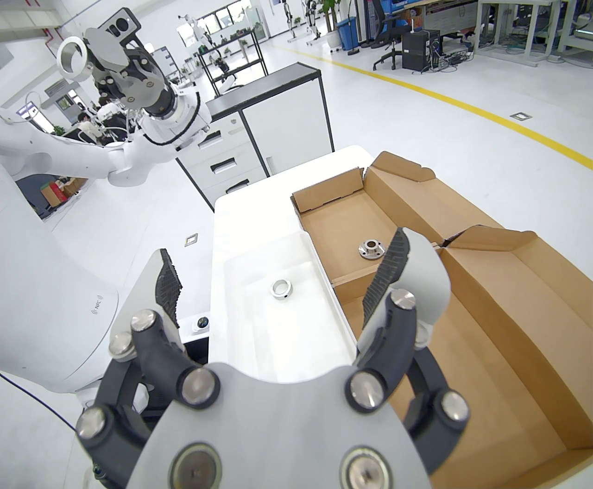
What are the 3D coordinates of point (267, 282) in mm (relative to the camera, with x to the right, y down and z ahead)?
(-45, 113, 539)

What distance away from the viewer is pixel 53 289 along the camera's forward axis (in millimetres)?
353

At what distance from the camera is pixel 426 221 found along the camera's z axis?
44.1 cm

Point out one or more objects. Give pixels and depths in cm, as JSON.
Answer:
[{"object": "grey cabinet", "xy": [274, 116], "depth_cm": 97.4}]

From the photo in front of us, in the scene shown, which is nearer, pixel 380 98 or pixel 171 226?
pixel 171 226

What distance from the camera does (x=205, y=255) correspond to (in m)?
1.771

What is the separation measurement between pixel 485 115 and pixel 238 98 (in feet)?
7.143

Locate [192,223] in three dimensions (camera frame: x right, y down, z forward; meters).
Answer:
(-0.884, -0.114, 2.134)

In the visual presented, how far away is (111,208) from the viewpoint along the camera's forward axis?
3007 millimetres

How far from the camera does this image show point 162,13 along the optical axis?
467.7 centimetres

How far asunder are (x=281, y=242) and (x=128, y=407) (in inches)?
17.08

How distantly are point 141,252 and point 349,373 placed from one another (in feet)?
7.938

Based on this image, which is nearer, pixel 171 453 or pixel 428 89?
pixel 171 453

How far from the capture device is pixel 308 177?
78.5 cm

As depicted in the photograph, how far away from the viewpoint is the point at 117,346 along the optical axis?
0.240 ft

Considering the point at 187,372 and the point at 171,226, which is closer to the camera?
the point at 187,372

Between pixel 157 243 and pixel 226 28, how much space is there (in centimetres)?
572.4

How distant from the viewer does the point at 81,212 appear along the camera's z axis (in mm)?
3286
